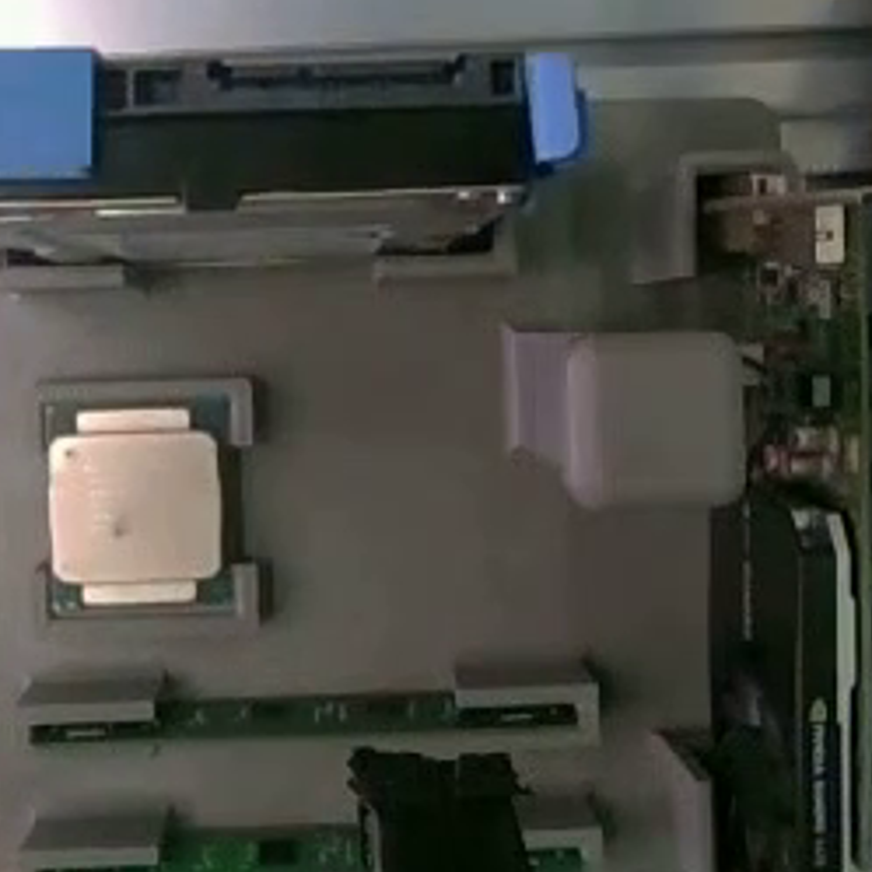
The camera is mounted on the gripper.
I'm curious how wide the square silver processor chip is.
The square silver processor chip is approximately 4.4 cm in width.
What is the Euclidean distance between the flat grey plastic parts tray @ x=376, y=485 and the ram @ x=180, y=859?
The flat grey plastic parts tray and the ram are 10.6 cm apart.
